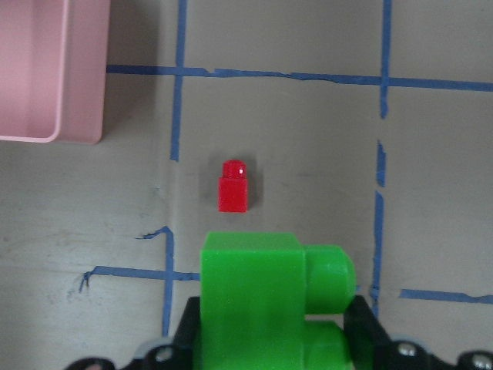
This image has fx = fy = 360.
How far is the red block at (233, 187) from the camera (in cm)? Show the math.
Real span ≈ 5.9 cm
Edges: (233, 159), (233, 211)
Span in pixels = 211 - 159 = 52 px
Depth = focal length * real span / span in pixels = 360 * 5.9 / 52 = 40.8 cm
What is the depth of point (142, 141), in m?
0.422
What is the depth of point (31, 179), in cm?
43.5
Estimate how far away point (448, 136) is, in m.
0.393
